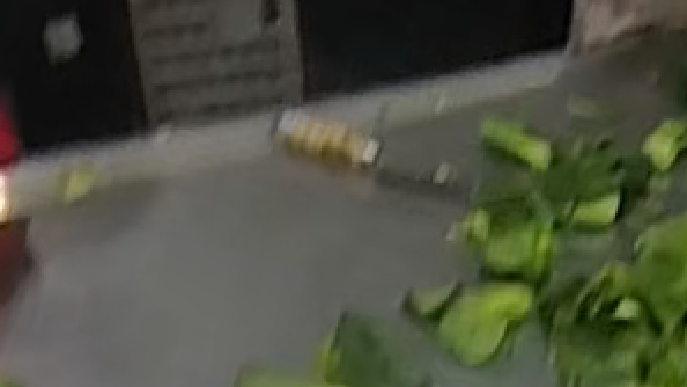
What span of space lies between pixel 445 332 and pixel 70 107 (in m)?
1.782

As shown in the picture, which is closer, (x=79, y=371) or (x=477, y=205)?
(x=79, y=371)

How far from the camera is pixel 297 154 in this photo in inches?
43.37

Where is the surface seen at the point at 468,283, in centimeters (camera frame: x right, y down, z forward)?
(8.8, 6.3, 93.6)

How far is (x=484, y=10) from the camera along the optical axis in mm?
2220

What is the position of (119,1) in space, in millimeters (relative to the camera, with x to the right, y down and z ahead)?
(-422, -362, 2508)

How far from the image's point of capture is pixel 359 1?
234.8 centimetres

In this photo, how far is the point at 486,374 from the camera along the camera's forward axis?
2.900ft

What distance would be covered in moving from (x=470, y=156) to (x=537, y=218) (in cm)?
11.2

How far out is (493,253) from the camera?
92.2 centimetres

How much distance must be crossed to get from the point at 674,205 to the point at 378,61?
1.377 m

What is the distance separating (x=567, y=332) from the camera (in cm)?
86.4

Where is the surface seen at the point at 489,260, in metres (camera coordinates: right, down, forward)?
(0.100, 0.046, 0.917)

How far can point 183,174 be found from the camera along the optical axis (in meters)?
1.095

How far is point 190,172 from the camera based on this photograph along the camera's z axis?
1098 mm

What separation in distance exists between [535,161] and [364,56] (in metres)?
1.358

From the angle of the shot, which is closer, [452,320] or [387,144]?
[452,320]

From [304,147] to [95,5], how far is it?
148.6 cm

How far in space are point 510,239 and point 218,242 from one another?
0.226 m

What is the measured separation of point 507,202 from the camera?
100.7cm
